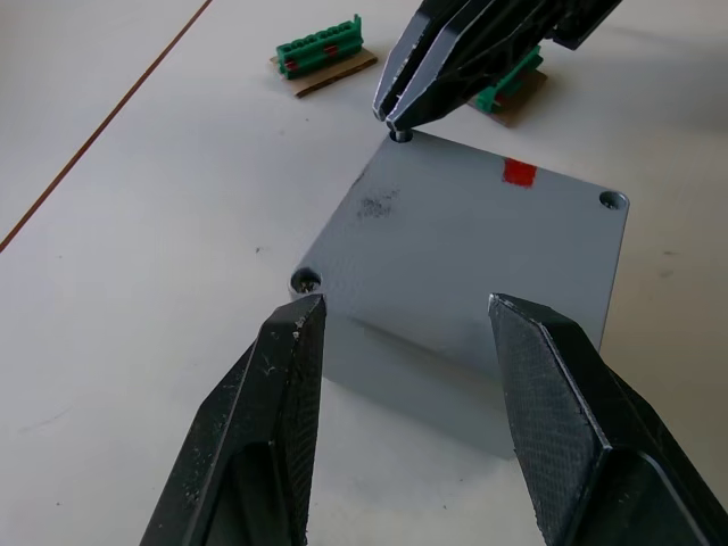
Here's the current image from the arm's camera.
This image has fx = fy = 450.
<question>Which is farther away in this picture, the grey lid at x=456, y=246 or pixel x=129, y=93?</question>
<answer>I think pixel x=129, y=93.</answer>
<question>Checking: how far is the grey lid at x=456, y=246 from pixel x=129, y=93?</question>
<answer>20.0 centimeters or so.</answer>
<question>Please report the distance between the lens and pixel x=372, y=504.</question>
<answer>Roughly 13.9 centimeters.</answer>
<question>Say the depth of pixel x=270, y=246.</question>
<answer>Its depth is about 18.3 centimeters.</answer>
<question>Would pixel x=557, y=236 be more than 20 centimeters from the camera in this shot?</question>
<answer>No.</answer>
<question>What distance is there between pixel x=270, y=246 and pixel x=439, y=427?</question>
<answer>roughly 9.5 centimeters</answer>
<question>Give the 3D distance separating pixel x=19, y=448 and pixel x=456, y=163.</question>
<answer>Best guess: 17.0 centimeters.</answer>
